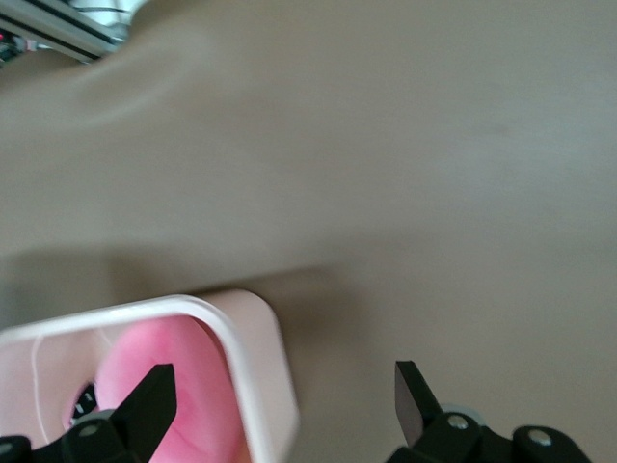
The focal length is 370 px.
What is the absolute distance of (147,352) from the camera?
362 mm

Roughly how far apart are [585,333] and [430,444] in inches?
14.34

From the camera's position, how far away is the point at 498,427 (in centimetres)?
39.4

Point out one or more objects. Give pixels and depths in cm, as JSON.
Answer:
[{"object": "toy", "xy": [188, 386], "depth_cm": 35.0}]

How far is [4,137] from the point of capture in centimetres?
54.0

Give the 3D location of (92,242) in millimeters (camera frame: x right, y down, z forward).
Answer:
(-307, 13, 519)

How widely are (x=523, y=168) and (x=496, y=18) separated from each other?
0.485 feet

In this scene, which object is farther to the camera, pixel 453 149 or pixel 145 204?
pixel 145 204

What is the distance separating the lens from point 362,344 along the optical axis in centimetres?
42.9

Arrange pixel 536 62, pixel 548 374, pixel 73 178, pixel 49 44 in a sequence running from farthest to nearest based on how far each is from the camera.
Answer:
pixel 73 178
pixel 49 44
pixel 548 374
pixel 536 62

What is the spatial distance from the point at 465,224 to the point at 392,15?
22.9 centimetres

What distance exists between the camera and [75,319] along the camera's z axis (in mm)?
357

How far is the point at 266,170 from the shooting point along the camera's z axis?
0.441 meters

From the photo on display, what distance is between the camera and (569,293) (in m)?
0.364

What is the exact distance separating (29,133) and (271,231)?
386 mm

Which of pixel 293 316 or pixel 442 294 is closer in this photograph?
pixel 442 294

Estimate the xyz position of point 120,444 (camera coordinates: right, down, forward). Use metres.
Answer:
(-0.050, 0.056, 0.098)

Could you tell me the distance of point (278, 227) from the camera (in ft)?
1.456
